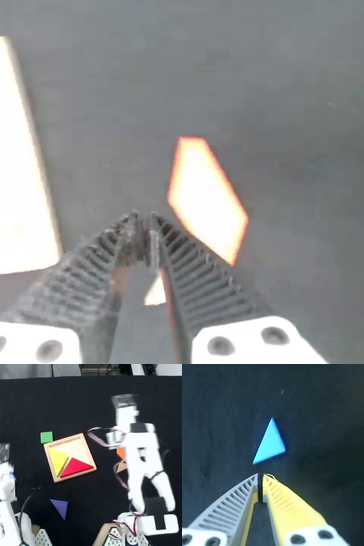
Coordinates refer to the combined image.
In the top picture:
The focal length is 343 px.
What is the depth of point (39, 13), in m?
0.178
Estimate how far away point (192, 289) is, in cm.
9.1
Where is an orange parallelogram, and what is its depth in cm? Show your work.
Pixel: (207, 199)
Edge pixels: (175, 152), (237, 256)
Size in pixels = sqrt((237 - 175)^2 + (256 - 152)^2) = 121 px
Physical size: about 6.9 cm
Distance = focal length * physical size / size in pixels = 343 * 6.9 / 121 = 19.6 cm
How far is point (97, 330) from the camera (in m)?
0.082
